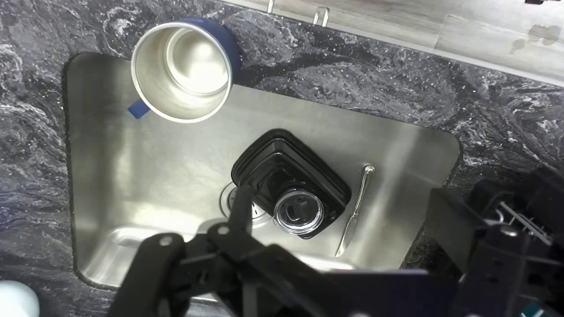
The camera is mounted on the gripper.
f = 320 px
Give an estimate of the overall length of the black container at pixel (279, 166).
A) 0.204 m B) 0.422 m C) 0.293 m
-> A
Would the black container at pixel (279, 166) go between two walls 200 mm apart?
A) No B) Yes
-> B
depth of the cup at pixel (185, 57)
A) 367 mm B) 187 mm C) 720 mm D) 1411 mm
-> A
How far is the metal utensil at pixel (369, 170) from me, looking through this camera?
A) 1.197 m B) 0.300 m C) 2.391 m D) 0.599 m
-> D
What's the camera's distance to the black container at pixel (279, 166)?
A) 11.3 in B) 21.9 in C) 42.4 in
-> B
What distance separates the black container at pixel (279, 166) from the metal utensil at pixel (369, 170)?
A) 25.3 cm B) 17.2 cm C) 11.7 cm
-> B
